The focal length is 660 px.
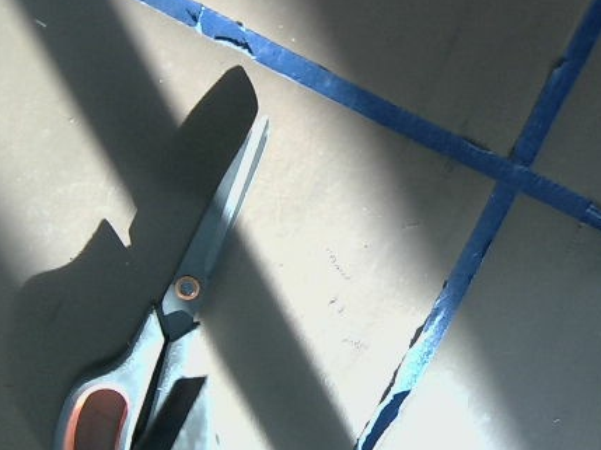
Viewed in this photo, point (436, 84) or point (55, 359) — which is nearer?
point (436, 84)

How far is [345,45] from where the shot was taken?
0.891 feet

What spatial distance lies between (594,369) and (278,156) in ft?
0.573

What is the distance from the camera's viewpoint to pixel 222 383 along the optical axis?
0.303 meters

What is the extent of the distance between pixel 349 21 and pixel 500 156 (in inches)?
3.37

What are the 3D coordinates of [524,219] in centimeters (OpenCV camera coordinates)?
(9.9, -0.2, 28.1)

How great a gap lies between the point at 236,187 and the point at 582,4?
16.4 cm

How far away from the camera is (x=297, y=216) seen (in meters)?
0.286

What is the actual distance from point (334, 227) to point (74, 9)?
13.9 cm

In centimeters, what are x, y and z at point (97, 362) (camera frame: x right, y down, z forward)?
(-9.1, 6.2, 30.4)

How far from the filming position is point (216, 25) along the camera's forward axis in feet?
0.896

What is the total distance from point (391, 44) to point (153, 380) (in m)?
0.178

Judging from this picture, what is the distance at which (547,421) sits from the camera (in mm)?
298

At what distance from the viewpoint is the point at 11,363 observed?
1.004 ft

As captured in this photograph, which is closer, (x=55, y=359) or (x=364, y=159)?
(x=364, y=159)

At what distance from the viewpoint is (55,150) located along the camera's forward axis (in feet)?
0.941

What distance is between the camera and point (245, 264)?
0.292 m

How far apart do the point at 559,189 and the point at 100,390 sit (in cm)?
22.0

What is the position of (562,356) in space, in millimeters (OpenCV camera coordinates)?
(121, 61, 292)

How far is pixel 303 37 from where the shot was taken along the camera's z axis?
10.70 inches

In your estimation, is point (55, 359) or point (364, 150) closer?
point (364, 150)
